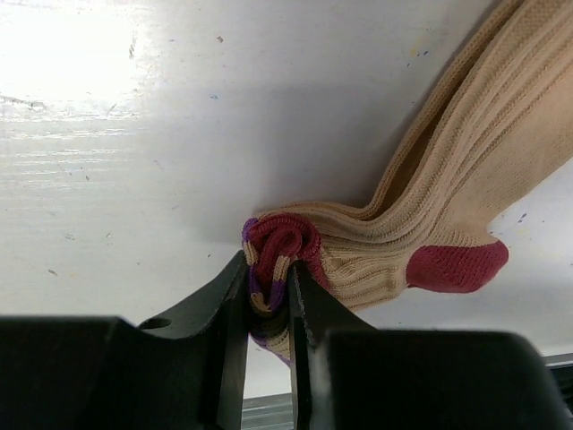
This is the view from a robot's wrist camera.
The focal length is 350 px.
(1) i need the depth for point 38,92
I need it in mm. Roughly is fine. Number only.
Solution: 101
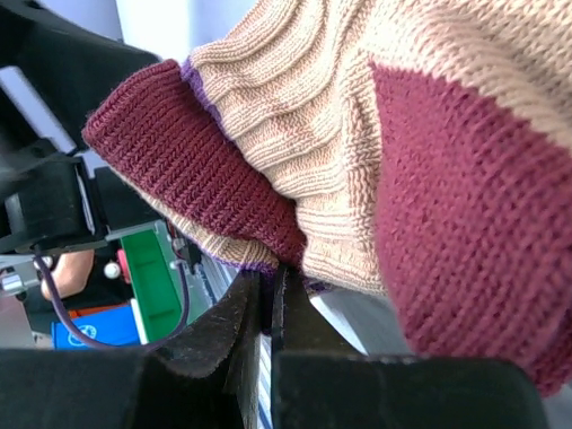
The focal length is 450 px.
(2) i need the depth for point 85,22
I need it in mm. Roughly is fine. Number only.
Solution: 588
